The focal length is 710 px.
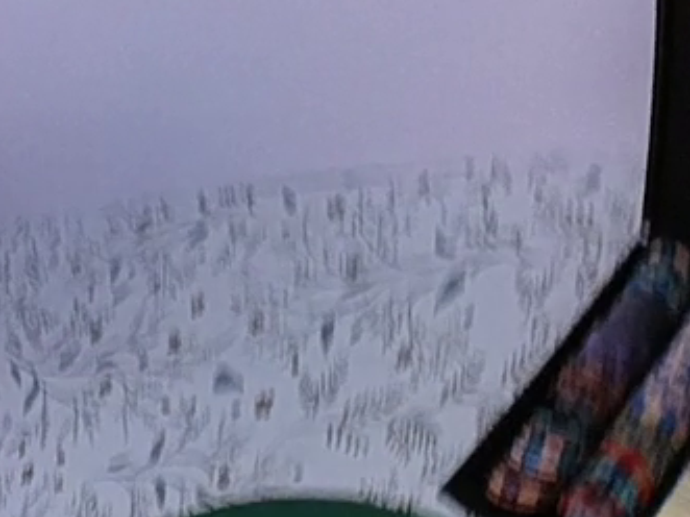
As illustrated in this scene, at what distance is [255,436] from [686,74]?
0.347 metres

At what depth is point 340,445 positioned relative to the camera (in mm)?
426

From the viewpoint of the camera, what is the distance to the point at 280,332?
0.506m

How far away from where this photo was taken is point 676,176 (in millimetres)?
389

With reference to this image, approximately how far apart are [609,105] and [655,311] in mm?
197

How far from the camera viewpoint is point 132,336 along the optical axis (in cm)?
57.2

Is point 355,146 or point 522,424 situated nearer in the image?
point 522,424

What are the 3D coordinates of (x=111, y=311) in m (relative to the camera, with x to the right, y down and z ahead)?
(-0.206, 0.046, 0.603)

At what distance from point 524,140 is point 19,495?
488mm

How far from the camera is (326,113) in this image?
1.947 feet

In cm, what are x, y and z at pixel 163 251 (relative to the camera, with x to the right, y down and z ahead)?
(-16.3, -0.7, 62.8)

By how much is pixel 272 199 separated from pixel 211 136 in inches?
3.96

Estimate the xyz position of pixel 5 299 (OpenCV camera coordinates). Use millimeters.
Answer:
(-362, 42, 699)

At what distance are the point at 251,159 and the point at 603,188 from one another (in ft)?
1.078

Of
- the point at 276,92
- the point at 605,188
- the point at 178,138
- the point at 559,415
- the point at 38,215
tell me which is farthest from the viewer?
the point at 38,215

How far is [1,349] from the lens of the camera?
2.118 feet

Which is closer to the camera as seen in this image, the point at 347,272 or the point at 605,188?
the point at 605,188

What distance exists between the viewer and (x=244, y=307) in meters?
0.537

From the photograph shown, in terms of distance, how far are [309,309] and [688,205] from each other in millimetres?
268

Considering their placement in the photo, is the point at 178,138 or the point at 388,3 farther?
the point at 178,138

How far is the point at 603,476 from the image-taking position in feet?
1.033

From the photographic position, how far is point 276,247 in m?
0.565

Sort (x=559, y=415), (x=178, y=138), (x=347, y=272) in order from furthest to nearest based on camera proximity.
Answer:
1. (x=178, y=138)
2. (x=347, y=272)
3. (x=559, y=415)
